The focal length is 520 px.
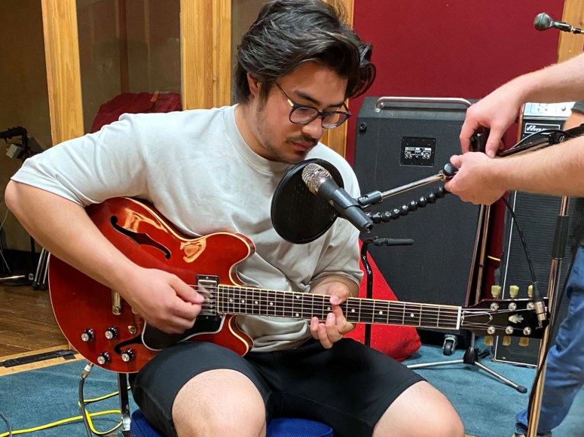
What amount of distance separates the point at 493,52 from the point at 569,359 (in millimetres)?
1944

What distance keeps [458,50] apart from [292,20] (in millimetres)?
2051

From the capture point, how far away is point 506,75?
120 inches

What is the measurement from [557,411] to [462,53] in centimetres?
213

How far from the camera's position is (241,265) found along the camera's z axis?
4.65 ft

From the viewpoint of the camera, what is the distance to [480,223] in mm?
2780

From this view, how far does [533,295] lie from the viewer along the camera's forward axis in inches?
44.8

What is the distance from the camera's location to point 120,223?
4.62 ft

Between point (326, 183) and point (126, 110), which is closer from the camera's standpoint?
point (326, 183)

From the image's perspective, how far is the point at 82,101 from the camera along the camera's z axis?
2839mm

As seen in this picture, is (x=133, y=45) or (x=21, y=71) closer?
(x=133, y=45)

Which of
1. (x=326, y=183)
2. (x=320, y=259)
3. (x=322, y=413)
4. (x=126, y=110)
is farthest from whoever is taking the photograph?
(x=126, y=110)

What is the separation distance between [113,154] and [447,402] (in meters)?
1.04

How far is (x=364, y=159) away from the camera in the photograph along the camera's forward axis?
298cm

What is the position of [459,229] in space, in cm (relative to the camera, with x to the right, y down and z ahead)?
(92, 6, 283)

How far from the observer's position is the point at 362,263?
2522mm

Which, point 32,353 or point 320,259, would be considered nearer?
point 320,259

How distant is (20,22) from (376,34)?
3.20 meters

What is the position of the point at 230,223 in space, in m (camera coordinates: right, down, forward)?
(-0.16, 0.01, 1.39)

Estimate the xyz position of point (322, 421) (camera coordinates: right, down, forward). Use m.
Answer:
(0.08, 0.50, 1.29)

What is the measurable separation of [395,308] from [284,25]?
82cm

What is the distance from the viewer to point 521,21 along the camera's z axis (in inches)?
117

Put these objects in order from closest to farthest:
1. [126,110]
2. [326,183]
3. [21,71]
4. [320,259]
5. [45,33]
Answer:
[326,183] → [320,259] → [45,33] → [126,110] → [21,71]
